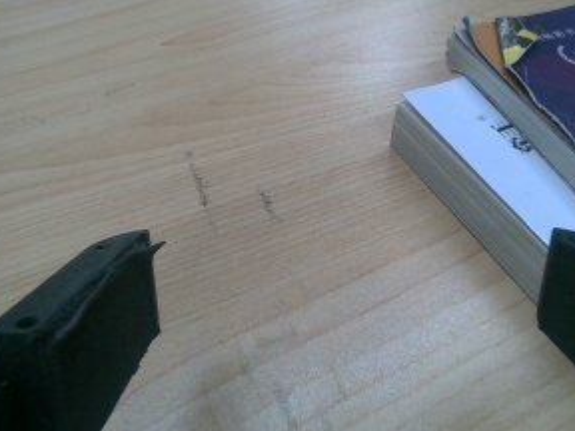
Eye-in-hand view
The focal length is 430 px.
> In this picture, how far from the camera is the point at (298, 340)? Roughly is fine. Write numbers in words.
Five inches
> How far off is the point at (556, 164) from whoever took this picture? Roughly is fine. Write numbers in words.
Five inches
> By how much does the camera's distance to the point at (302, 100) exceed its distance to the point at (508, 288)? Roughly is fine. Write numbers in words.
Two inches
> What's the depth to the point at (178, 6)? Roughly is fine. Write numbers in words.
Ten inches
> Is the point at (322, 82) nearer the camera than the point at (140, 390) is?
No
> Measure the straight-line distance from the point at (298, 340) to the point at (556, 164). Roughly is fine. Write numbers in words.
Four inches
